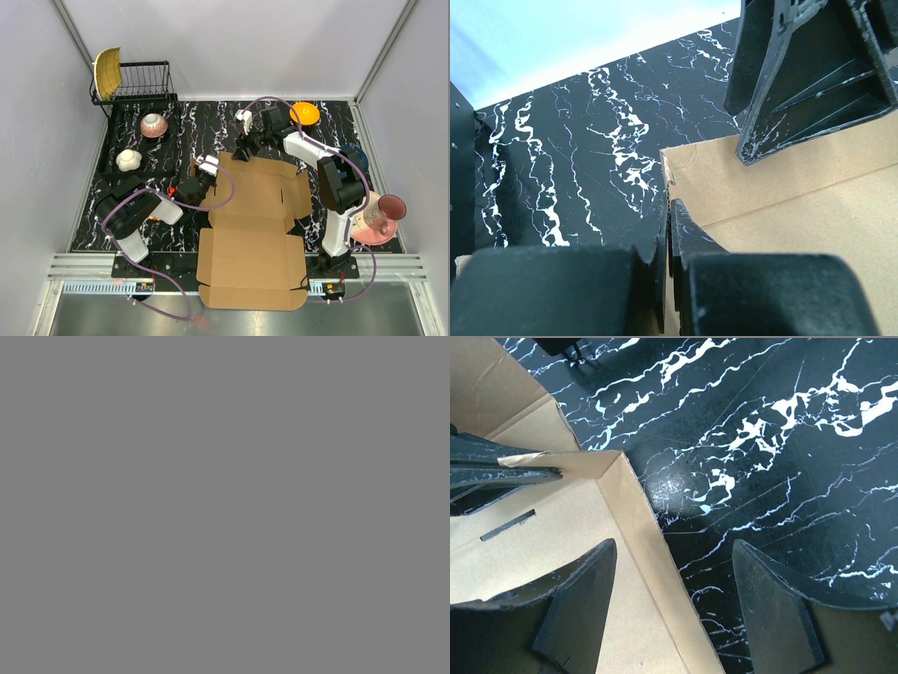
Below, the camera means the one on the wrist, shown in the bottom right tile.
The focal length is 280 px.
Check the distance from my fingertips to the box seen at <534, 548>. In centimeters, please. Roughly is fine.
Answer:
12 cm from the fingertips.
